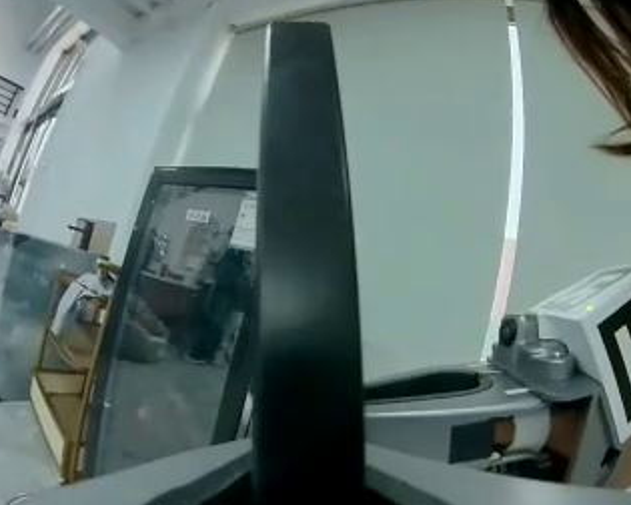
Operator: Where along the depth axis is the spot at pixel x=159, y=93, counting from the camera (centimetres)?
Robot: The camera is 174 centimeters from the spot at pixel x=159, y=93.
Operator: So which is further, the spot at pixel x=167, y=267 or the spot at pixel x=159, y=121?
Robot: It would be the spot at pixel x=159, y=121.
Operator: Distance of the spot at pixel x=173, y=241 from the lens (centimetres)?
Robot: The spot at pixel x=173, y=241 sits about 56 centimeters away.
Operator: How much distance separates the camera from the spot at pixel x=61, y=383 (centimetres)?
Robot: 108 centimeters, roughly.
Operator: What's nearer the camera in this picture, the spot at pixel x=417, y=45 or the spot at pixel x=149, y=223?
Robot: That would be the spot at pixel x=149, y=223.
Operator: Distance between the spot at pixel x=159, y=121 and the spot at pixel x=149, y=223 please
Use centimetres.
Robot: Approximately 140 centimeters.
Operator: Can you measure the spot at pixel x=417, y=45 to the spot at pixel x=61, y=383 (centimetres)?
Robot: Close to 242 centimeters.
